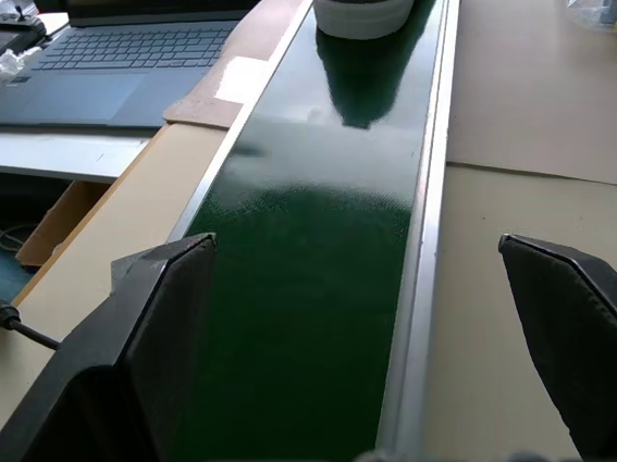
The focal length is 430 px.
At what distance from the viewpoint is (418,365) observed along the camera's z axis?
0.121 metres

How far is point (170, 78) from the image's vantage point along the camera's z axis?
51.0 centimetres

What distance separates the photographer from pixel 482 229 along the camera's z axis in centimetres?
22.2

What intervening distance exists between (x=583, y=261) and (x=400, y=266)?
0.068 meters

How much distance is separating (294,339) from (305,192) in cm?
6.1

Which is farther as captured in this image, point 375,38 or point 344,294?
point 375,38

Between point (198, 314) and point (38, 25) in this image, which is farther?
point (38, 25)

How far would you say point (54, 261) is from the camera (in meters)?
0.247

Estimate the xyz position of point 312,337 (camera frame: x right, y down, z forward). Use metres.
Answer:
(0.001, 0.033, 0.133)

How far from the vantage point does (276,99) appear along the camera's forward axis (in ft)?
0.676

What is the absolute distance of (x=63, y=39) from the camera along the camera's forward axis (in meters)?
0.628

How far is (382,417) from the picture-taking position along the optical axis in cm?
11.5

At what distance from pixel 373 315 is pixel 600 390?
0.236 ft

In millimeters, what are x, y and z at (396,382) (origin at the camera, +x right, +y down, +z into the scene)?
(25, 42, 119)

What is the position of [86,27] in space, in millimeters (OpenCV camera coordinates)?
(-327, -301, 636)

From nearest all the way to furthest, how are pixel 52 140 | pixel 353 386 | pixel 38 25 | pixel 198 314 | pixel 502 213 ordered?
pixel 198 314
pixel 353 386
pixel 502 213
pixel 52 140
pixel 38 25

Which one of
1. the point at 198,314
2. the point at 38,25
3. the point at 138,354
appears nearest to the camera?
the point at 138,354

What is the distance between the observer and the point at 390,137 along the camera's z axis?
17.8 centimetres

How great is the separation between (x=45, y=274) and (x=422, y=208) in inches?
8.17

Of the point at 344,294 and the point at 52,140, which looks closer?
the point at 344,294

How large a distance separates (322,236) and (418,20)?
0.524 ft

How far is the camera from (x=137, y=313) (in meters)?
0.066

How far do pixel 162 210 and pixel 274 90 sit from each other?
0.354 feet
